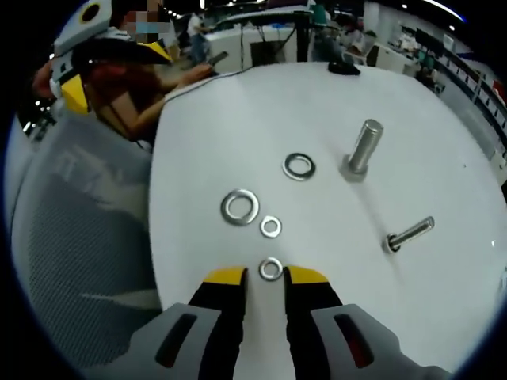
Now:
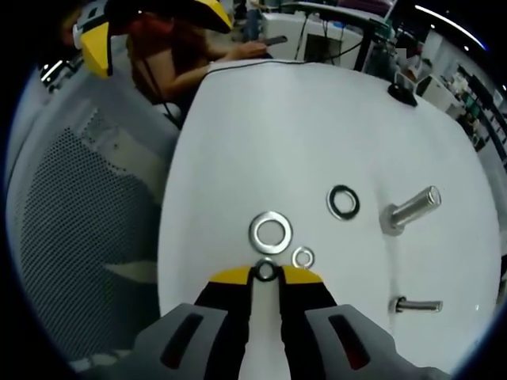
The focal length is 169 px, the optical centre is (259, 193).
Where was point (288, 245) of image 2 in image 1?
[257, 213]
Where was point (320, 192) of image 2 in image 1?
[276, 164]
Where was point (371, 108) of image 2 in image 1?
[314, 88]
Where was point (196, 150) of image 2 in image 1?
[167, 163]
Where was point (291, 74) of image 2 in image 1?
[236, 82]
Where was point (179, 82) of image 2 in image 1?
[142, 119]
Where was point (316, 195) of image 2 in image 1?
[273, 167]
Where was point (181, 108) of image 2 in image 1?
[149, 141]
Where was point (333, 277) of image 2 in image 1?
[308, 230]
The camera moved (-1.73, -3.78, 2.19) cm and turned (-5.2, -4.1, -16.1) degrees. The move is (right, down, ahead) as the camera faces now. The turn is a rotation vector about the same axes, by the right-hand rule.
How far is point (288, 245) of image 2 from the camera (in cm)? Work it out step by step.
Match in image 1: (257, 213)
Lens distortion: small
Corrected for the turn = (257, 213) rotated by (5.2, 4.1, 16.1) degrees = (266, 198)
Shift in y = 198 - 245 = -47 px
Pixels from centre = 198 - 193 = 5 px
Depth = (focal length * move down - pixels from centre * move ahead) / shift = (169 * (-3.78) - 5 * 2.19) / (-47) = (-638.82 - 10.95) / (-47) = -649.77 / (-47) = 13.8 cm
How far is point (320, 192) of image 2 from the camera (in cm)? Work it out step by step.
Match in image 1: (276, 164)
Lens distortion: small
Corrected for the turn = (276, 164) rotated by (5.2, 4.1, 16.1) degrees = (298, 155)
Shift in y = 155 - 192 = -37 px
Pixels from centre = 155 - 193 = -38 px
Depth = (focal length * move down - pixels from centre * move ahead) / shift = (169 * (-3.78) - (-38) * 2.19) / (-37) = (-638.82 - (-83.22)) / (-37) = -555.6 / (-37) = 15.0 cm
